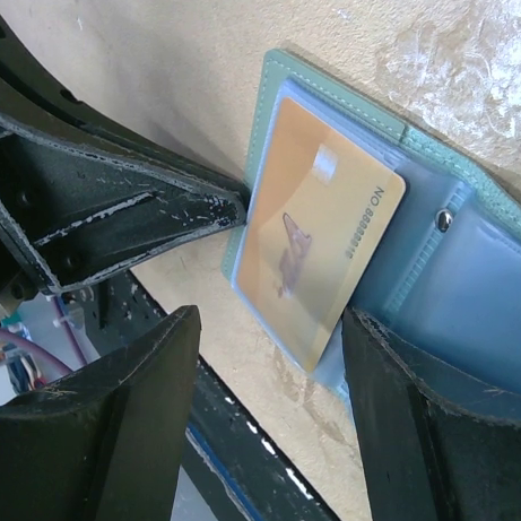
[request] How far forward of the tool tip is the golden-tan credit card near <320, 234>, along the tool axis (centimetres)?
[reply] 1.9 cm.
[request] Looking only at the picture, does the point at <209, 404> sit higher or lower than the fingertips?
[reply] Lower.
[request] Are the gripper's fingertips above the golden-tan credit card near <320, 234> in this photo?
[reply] No.
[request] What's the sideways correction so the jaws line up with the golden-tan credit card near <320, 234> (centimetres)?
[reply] Right 1.7 cm.
